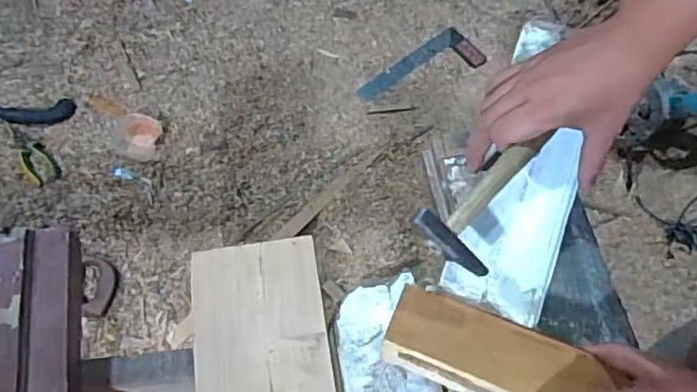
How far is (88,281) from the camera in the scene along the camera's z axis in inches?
43.47

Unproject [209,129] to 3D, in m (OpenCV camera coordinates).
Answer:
(-0.303, -0.145, 1.289)

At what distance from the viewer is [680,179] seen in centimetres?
123.1

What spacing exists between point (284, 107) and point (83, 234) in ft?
1.62

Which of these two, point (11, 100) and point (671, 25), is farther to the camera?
point (11, 100)

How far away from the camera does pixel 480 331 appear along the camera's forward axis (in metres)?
0.48

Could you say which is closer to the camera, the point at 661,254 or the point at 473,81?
the point at 661,254

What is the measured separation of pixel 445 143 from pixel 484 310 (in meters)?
0.20

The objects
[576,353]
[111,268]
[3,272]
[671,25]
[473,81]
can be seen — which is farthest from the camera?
[473,81]

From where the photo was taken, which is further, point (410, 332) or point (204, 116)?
point (204, 116)

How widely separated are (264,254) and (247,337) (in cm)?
8.1

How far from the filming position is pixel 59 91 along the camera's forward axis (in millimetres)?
1334

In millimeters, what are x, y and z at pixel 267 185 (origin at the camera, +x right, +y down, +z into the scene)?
(-168, -21, 1226)

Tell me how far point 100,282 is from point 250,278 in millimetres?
680

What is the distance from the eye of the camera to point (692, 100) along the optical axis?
3.456ft

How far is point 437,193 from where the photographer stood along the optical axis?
62.5 cm

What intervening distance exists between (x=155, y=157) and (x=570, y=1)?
1.09 metres

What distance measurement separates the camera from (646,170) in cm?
124.9

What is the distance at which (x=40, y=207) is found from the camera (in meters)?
1.17

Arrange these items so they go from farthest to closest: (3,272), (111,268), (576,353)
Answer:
(111,268), (3,272), (576,353)

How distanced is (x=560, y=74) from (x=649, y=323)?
807mm

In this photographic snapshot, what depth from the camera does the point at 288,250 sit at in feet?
1.85

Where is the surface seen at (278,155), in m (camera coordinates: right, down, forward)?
(-0.150, -0.085, 1.259)
